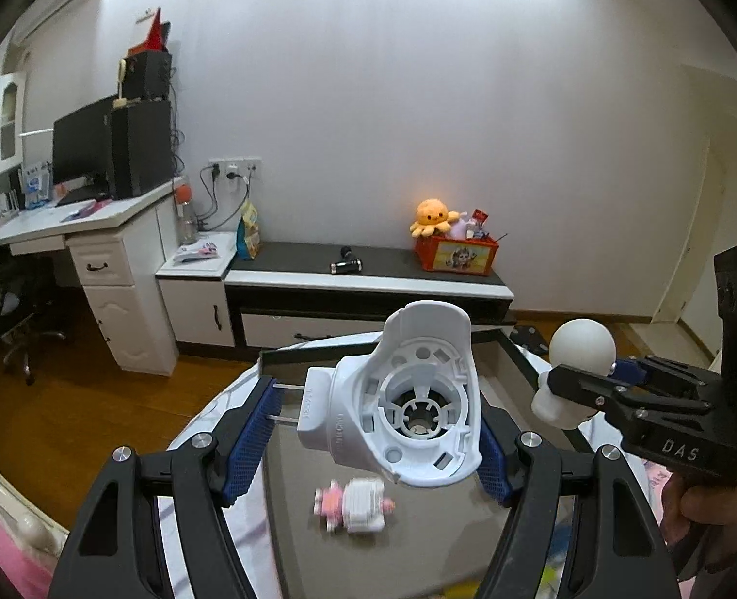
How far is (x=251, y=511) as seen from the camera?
18.3 cm

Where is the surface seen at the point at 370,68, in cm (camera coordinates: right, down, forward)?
(1.1, -92.8, 93.9)

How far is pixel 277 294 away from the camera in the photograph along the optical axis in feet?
3.501

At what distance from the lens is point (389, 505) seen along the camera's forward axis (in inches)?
7.36

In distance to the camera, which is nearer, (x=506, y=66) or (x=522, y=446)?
(x=522, y=446)

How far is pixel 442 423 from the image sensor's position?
8.2 centimetres

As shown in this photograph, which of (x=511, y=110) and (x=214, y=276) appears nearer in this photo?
(x=214, y=276)

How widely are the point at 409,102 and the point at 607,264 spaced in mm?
1679

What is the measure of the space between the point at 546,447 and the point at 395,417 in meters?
0.046

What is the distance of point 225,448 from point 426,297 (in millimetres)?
1075

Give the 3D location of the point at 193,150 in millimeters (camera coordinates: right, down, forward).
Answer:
(-761, -655, 1023)

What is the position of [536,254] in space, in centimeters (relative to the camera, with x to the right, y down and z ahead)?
(94.8, -25.6, 149.3)

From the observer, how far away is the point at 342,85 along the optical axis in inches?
38.25

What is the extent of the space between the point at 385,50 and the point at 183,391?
1616 millimetres

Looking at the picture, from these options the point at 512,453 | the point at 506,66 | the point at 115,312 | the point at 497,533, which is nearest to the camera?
the point at 512,453

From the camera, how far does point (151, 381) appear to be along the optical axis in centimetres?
100.2

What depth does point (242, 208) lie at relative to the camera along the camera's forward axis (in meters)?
1.096

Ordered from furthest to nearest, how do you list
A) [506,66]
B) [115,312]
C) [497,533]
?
[506,66]
[115,312]
[497,533]

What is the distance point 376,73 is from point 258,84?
18.91 inches

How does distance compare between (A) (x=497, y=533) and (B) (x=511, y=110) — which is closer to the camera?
(A) (x=497, y=533)

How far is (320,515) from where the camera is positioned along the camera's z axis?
0.190 meters

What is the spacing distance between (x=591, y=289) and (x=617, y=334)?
54.6cm

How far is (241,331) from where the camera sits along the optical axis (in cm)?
114.2
